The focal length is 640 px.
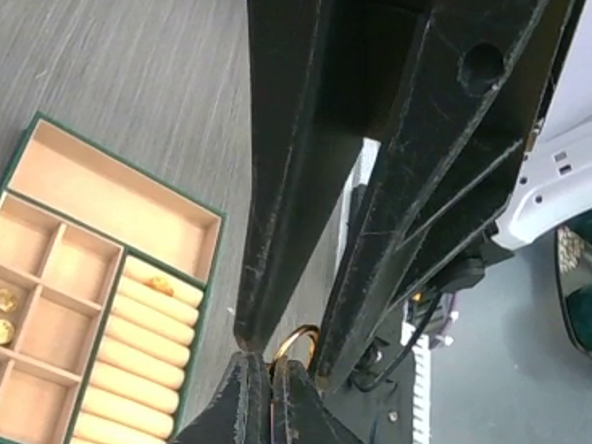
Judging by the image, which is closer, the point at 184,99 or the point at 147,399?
the point at 147,399

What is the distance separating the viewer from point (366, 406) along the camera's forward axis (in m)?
0.534

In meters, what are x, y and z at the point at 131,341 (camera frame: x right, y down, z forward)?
(-0.107, 0.077, 0.403)

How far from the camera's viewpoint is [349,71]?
15.6cm

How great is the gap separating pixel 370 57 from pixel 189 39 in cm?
46.7

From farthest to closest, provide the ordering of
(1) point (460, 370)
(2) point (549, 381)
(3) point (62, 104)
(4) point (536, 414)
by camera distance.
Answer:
(2) point (549, 381) > (4) point (536, 414) > (1) point (460, 370) > (3) point (62, 104)

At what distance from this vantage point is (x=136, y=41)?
1.811ft

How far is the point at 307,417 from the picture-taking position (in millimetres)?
97

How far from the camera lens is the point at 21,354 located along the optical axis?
0.369m

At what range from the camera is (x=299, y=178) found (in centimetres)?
15.0

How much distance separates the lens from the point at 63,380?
0.367 meters

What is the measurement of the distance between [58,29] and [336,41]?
1.387ft

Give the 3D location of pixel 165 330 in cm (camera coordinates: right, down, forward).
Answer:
(-8.8, 7.3, 42.1)

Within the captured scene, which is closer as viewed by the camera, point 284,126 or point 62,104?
point 284,126

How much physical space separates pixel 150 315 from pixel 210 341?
63 mm

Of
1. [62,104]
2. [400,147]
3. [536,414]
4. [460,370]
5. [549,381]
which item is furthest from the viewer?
[549,381]

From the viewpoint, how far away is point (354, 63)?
0.158 metres

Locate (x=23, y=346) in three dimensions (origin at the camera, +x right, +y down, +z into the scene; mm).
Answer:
(-164, 74, 371)

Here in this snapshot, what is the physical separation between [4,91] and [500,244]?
1.246 ft

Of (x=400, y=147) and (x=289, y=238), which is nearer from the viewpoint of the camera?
(x=400, y=147)

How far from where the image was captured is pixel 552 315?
2.672ft

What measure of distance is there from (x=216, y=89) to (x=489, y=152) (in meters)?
0.458

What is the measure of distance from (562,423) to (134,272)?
1.803 ft
